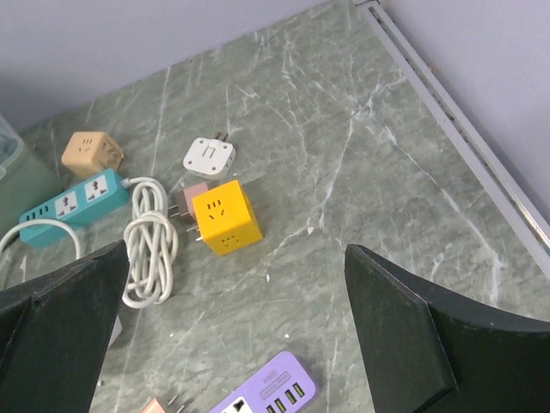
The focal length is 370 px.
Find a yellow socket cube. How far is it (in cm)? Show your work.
Location: (229, 230)
Opposite edges: (213, 189), (237, 249)
Size in the image = sqrt((237 - 213)^2 + (249 - 189)^2) = 65 px
Real size: about 7.6 cm
Depth = focal length * real size / size in the image = 370 * 7.6 / 65 = 43.3 cm
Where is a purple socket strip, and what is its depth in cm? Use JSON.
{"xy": [278, 391], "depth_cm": 34.5}
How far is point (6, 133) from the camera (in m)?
0.483
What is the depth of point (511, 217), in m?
0.388
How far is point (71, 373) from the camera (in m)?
0.105
